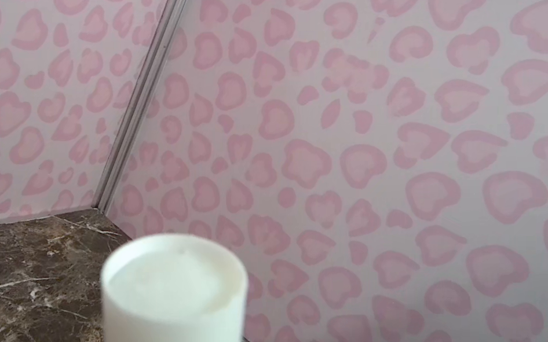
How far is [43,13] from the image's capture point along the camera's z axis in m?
0.547

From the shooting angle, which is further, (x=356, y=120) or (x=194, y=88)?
(x=194, y=88)

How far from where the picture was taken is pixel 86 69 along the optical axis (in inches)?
26.58

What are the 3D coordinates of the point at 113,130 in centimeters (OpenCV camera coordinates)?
(-36.0, -8.6, 81.7)

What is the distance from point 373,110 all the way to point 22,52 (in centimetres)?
58.5

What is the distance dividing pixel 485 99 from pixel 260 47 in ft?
1.196

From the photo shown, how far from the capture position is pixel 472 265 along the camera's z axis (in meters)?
0.694

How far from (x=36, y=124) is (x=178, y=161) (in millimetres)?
306

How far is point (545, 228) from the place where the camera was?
2.197 ft

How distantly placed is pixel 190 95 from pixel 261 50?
172 mm

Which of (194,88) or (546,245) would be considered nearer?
(546,245)

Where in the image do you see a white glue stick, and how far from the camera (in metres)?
(174, 308), 0.055 metres

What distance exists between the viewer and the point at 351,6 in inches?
28.77

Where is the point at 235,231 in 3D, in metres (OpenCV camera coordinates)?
(-0.084, 0.116, 0.800)

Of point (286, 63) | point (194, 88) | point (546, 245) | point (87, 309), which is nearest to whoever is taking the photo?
point (87, 309)

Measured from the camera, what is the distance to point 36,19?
539 mm

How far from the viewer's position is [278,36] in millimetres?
764

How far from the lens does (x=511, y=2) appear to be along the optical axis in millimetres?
675
